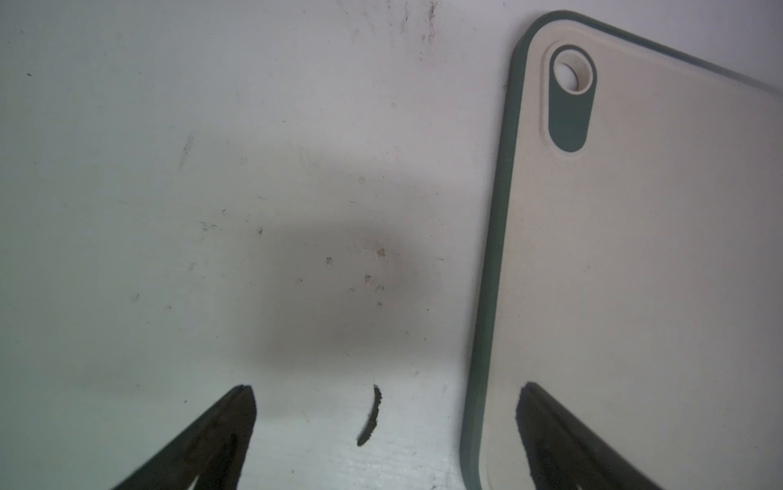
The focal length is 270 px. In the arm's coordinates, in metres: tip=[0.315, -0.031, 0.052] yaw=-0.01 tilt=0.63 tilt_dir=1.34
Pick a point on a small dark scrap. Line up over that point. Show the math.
Small dark scrap: at (365, 434)
Where the gripper would land: (375, 362)
Offset right in the image ≈ -0.005 m
Offset up in the image ≈ -0.032 m
Image right, in the arm's axes = (cos(yaw), sin(yaw)) = (cos(-0.01), sin(-0.01)) = (1.000, -0.010)
Image up, in the arm's axes = (-sin(yaw), cos(yaw)) = (0.010, 1.000)
Move = offset right × image right + offset up × image up = -0.005 × (1.000, -0.010) + (-0.032) × (0.010, 1.000) = (-0.005, -0.032) m
Target = tip + move = (0.315, -0.031) + (-0.005, -0.032) = (0.310, -0.063) m
Length of the move = √((-0.005)² + (-0.032)²) = 0.032 m
Lined up before the move (within 0.02 m)? 0.032 ≥ 0.02, so no
